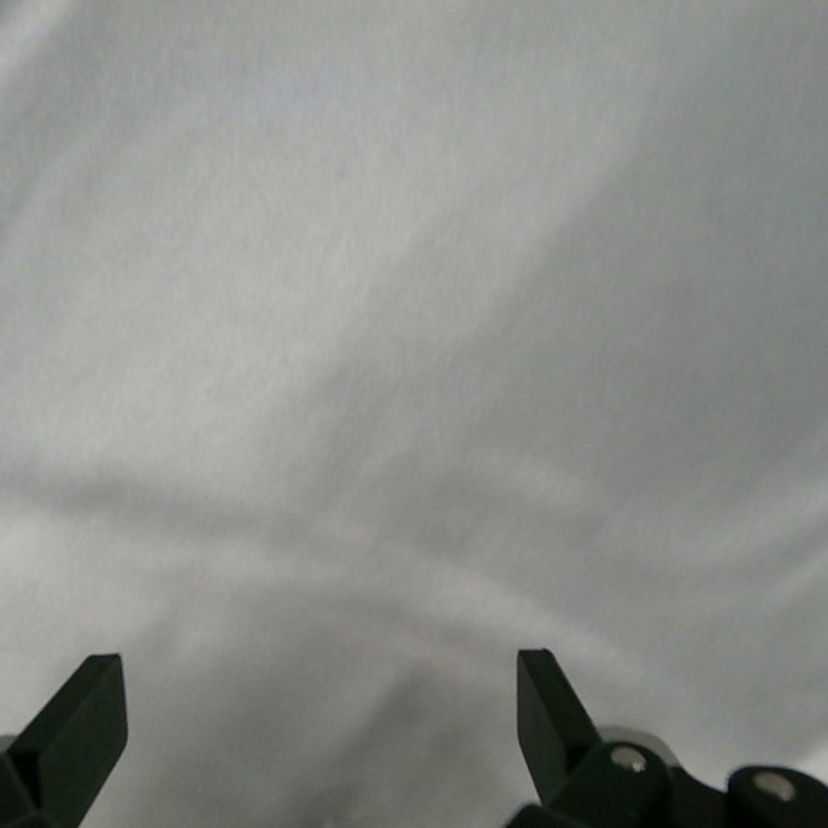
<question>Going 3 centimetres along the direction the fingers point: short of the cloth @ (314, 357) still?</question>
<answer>Yes.</answer>
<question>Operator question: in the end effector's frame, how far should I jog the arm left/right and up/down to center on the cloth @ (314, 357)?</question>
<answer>0.5 centimetres to the left; 7.2 centimetres up.</answer>
